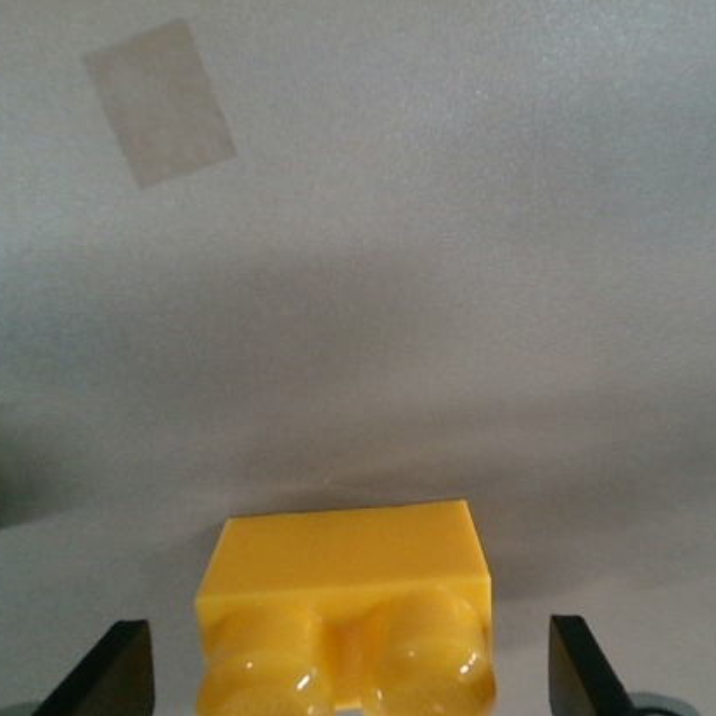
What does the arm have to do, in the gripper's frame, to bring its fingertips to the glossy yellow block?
Right by 2 millimetres, up by 15 millimetres, back by 21 millimetres

